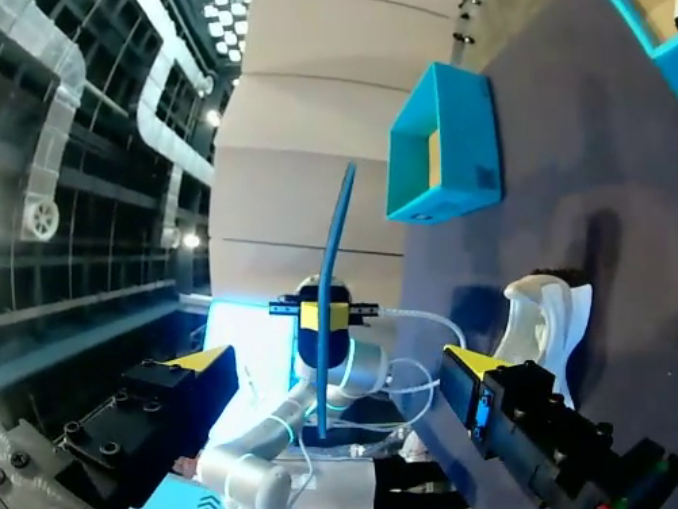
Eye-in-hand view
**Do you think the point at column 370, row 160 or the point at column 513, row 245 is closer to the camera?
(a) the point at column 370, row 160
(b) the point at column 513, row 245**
(b)

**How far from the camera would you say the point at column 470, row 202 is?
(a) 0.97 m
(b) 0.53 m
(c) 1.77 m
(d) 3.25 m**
(b)

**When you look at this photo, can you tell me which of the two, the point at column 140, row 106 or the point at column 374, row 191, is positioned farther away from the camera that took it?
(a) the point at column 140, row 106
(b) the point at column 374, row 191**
(a)

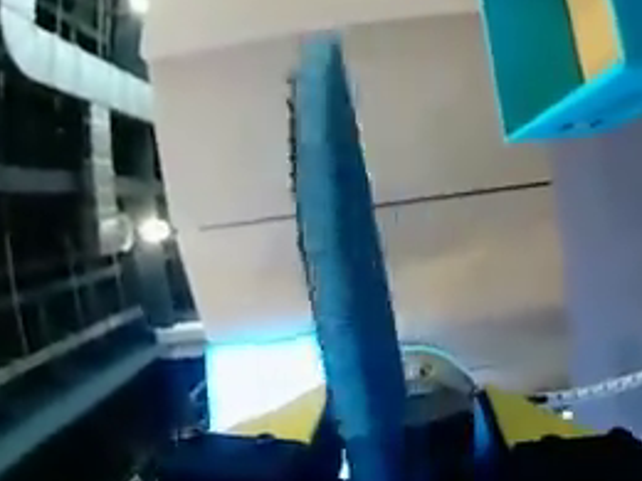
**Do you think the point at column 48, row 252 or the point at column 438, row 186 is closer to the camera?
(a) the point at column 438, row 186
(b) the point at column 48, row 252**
(a)

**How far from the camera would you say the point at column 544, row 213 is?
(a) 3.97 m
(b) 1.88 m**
(b)

